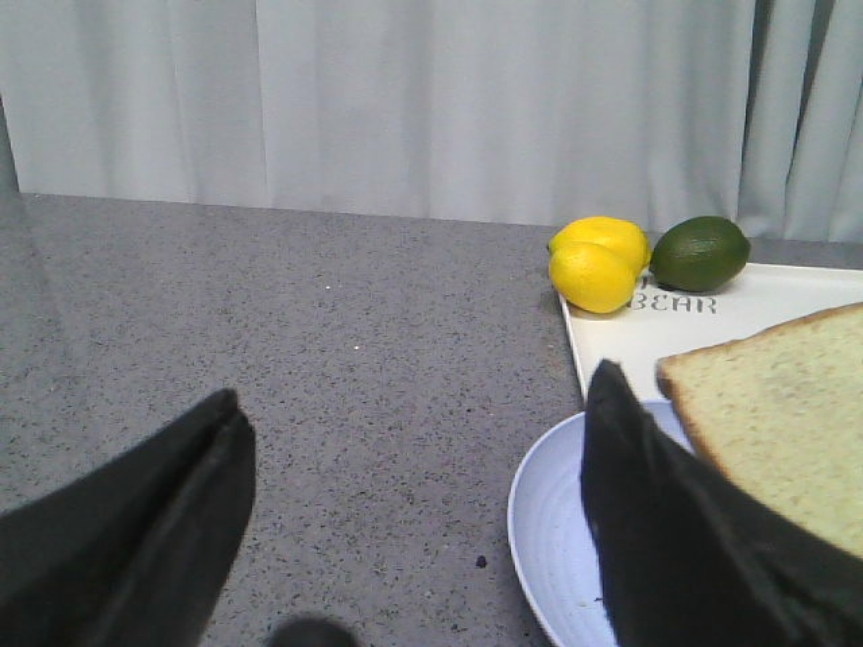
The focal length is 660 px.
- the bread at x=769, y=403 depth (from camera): 8.9 in
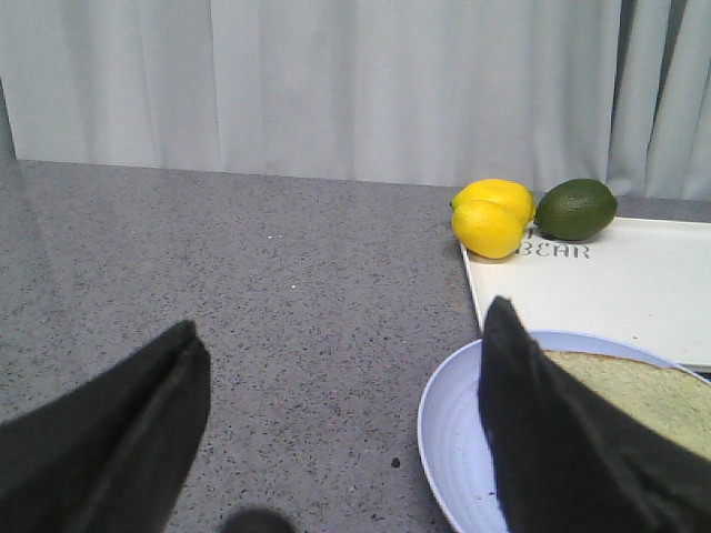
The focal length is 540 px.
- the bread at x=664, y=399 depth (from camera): 14.3 in
